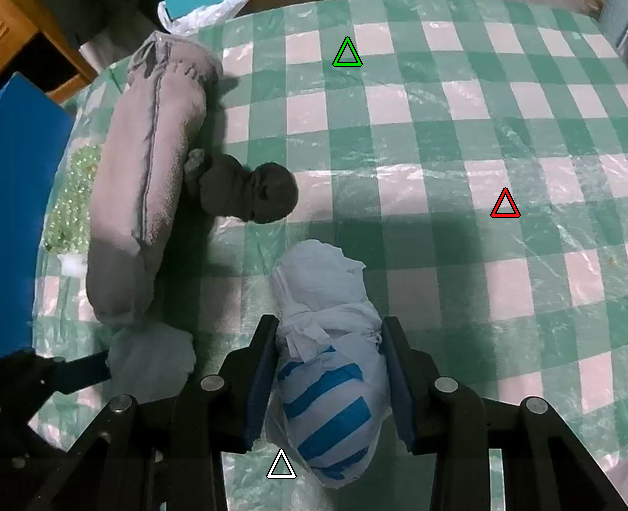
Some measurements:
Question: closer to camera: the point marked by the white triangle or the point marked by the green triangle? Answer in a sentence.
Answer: Looking at the point marked by the white triangle and the point marked by the green triangle, what sits nearer the lens is the point marked by the white triangle.

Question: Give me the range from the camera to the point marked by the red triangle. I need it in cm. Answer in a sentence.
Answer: From where the picture was taken, the point marked by the red triangle is about 17.1cm away.

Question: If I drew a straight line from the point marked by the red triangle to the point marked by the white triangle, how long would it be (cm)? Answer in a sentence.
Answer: Taking depth into account, the point marked by the red triangle and the point marked by the white triangle are 20.8cm apart.

